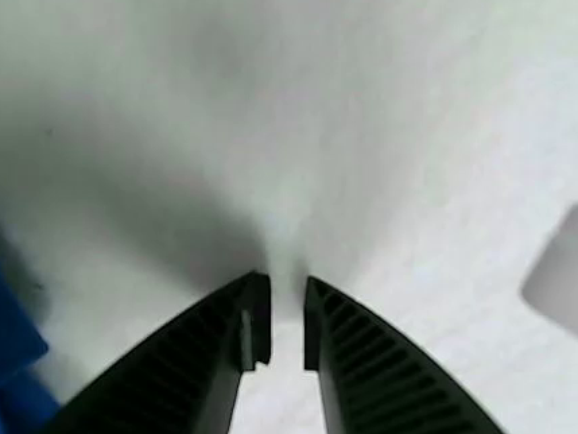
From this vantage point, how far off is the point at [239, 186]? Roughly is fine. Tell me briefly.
Estimated at 5 inches.
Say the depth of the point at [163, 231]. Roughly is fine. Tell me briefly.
The depth is 5 inches.
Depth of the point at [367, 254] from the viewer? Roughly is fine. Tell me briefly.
5 inches.
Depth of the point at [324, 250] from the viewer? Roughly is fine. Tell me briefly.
Depth: 5 inches.
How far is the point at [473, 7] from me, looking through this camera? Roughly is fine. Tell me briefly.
Maybe 5 inches.
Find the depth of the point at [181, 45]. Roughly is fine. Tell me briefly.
5 inches or so.
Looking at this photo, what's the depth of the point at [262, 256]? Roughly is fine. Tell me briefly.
5 inches.
